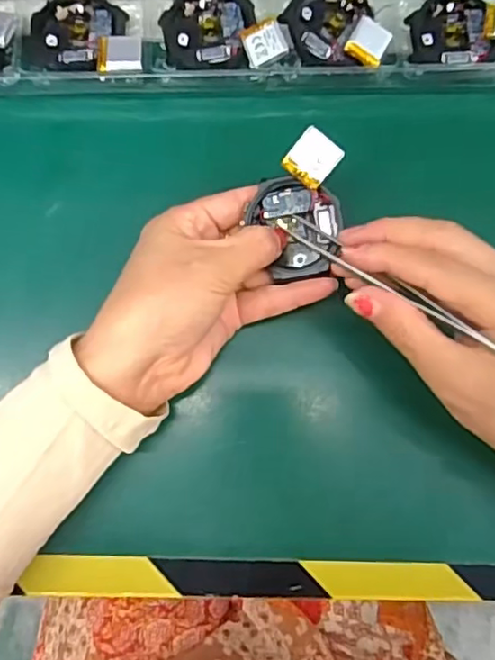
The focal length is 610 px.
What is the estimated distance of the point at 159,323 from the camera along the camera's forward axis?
25.7cm

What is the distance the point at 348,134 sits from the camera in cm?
34.9

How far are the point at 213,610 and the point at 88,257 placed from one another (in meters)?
0.299

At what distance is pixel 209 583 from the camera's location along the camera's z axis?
30.7cm

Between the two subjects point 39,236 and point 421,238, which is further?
point 39,236

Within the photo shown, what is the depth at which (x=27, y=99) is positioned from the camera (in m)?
0.335

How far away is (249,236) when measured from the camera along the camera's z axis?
27.9 cm

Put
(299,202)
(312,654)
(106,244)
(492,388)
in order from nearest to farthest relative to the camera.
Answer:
1. (492,388)
2. (299,202)
3. (106,244)
4. (312,654)

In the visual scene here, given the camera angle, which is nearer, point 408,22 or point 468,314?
point 468,314

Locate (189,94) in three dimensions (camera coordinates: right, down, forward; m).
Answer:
(-0.033, -0.133, 0.341)

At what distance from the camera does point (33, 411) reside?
0.258 m

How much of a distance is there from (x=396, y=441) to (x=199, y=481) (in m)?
0.103

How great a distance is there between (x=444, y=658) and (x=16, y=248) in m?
0.411

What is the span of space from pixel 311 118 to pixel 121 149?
0.360 ft

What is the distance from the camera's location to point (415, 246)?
26.3 centimetres

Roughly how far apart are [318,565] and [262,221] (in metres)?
0.175

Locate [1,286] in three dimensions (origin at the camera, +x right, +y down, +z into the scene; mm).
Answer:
(-130, -23, 324)

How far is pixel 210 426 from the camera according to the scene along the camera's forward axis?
1.054 feet

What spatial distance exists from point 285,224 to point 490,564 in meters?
0.200

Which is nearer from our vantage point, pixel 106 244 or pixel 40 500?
pixel 40 500

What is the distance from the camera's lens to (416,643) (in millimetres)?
465

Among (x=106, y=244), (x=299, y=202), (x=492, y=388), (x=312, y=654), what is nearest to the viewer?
(x=492, y=388)

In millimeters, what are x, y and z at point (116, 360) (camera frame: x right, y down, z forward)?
(-55, 13, 256)
